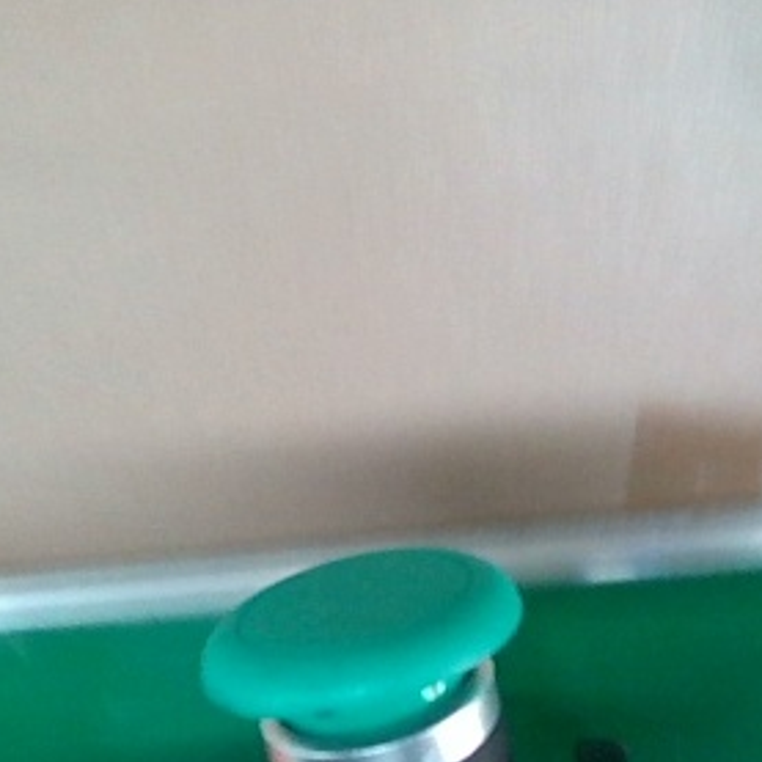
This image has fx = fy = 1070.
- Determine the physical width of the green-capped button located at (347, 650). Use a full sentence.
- A gripper closing on the green-capped button located at (347, 650) needs an opening of about 39 millimeters.
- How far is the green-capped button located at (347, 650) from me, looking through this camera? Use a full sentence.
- The green-capped button located at (347, 650) appears at a camera distance of 124 millimeters.
